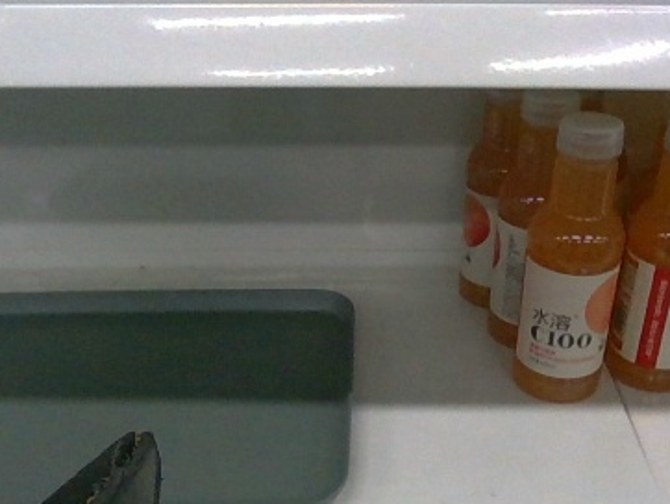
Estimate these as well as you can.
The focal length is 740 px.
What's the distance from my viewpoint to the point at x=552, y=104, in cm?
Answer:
That's 49.6 centimetres.
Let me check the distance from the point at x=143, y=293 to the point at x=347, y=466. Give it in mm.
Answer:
~281 millimetres
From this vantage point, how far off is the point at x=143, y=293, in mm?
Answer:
648 millimetres from the camera.
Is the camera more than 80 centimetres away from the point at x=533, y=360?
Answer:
no
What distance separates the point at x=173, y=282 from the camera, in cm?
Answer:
That's 67.1 centimetres.
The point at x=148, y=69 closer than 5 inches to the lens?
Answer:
no
